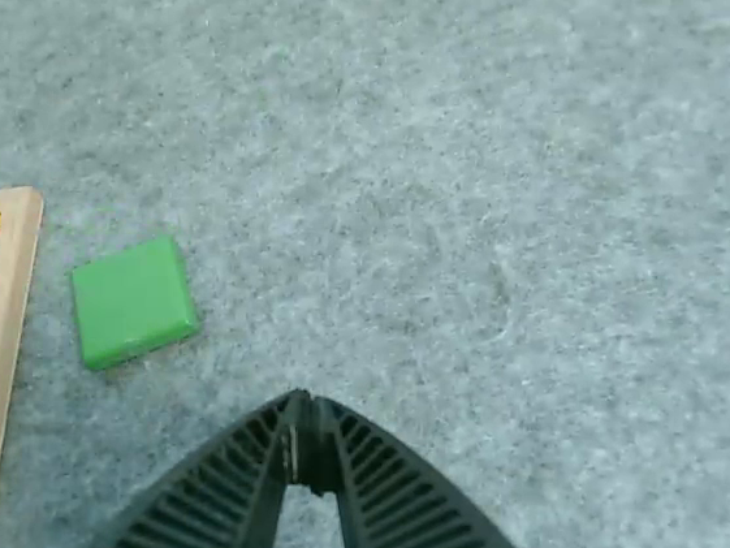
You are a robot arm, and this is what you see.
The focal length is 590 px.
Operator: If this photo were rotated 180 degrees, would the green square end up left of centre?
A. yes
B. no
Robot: B
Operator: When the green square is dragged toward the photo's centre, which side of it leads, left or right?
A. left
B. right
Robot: B
